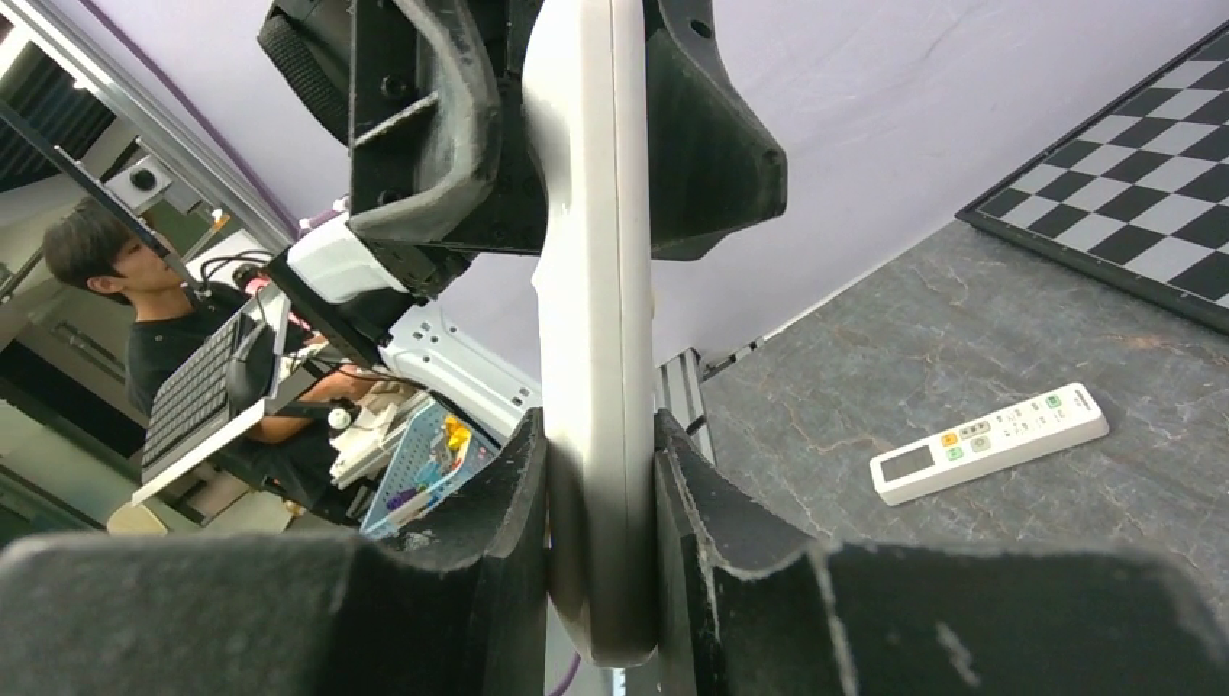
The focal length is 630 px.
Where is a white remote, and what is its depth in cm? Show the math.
Pixel: (1051, 421)
Edge pixels: (979, 419), (996, 470)
Apparent size = √((996 - 979)² + (470 - 419)²) = 54 px
True size ≈ 3.6 cm
Depth = focal length × true size / apparent size = 630 × 3.6 / 54 = 42.0 cm
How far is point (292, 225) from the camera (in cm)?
73.7
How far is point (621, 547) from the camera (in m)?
0.112
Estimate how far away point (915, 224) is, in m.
0.722
